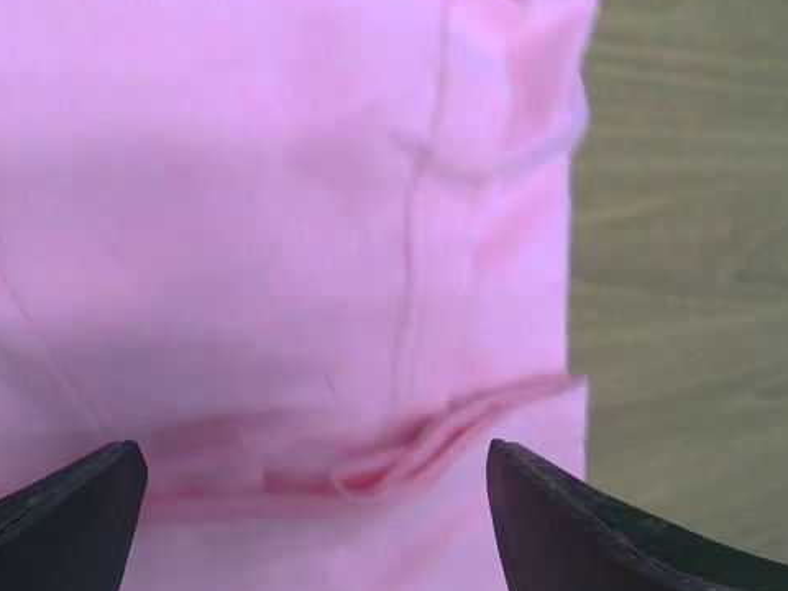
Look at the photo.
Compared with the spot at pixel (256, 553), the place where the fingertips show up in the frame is higher.
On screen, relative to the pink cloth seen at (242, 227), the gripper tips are lower.
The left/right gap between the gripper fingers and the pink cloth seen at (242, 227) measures 2.1 cm left.
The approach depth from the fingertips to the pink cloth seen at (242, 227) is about 6.7 cm.
